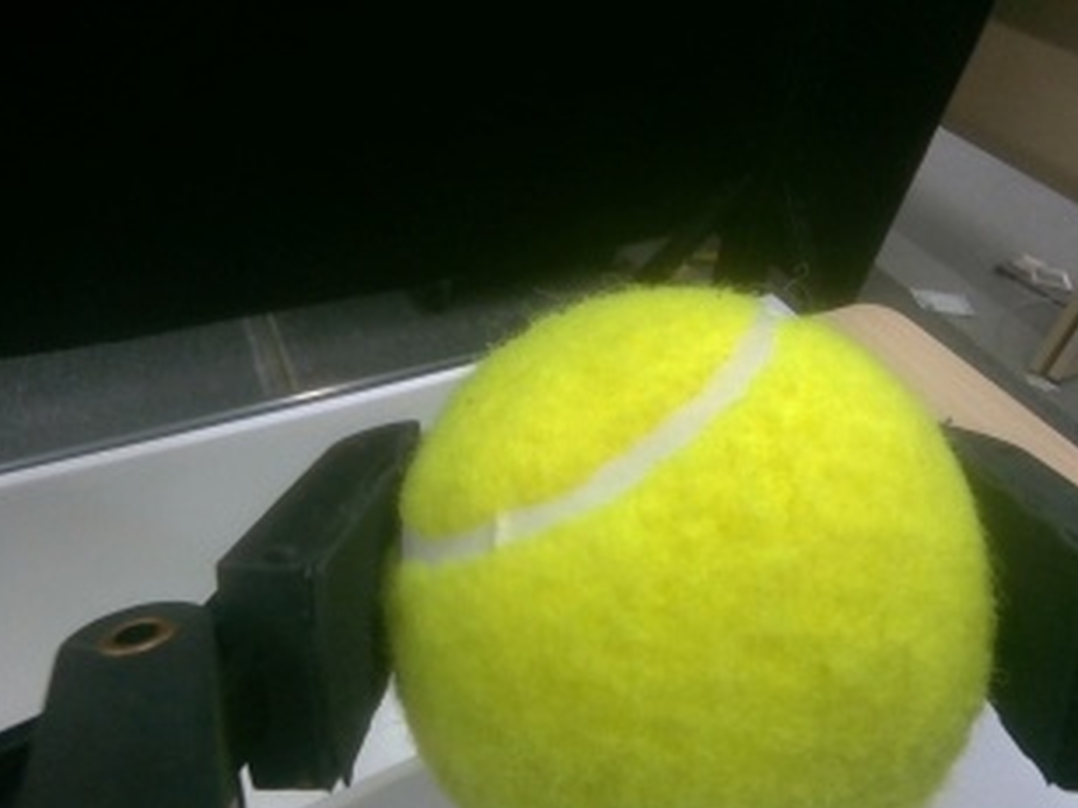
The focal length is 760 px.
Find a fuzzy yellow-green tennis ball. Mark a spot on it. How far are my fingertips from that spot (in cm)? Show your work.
Where the fingertips would meet: pixel (661, 464), depth ≈ 11.2 cm
Fuzzy yellow-green tennis ball: pixel (691, 603), depth ≈ 5.9 cm
Forward = object depth - fingertip depth = 5.9 - 11.2 = -5.3 cm
Right of the fingertips ≈ -0.2 cm
Down from the fingertips ≈ 0.8 cm
Total distance = √(forward² + right² + down²) = √((-5.3)² + (-0.2)² + 0.8²) = 5.4 cm
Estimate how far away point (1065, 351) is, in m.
1.496
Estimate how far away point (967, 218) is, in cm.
206.7
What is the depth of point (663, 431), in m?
0.060
